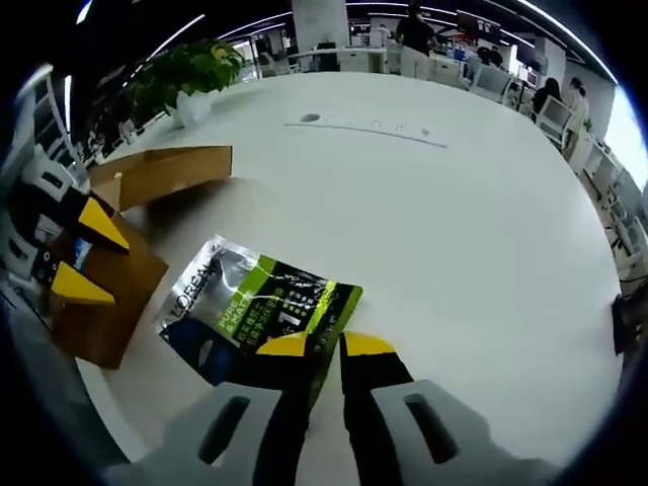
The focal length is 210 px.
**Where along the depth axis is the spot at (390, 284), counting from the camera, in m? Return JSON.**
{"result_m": 0.16}

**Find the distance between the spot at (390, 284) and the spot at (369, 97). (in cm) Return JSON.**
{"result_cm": 46}

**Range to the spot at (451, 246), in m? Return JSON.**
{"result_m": 0.17}

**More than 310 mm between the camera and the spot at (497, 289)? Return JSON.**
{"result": false}

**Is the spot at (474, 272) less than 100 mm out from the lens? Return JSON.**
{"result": false}

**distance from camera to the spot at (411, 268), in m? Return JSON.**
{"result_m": 0.16}

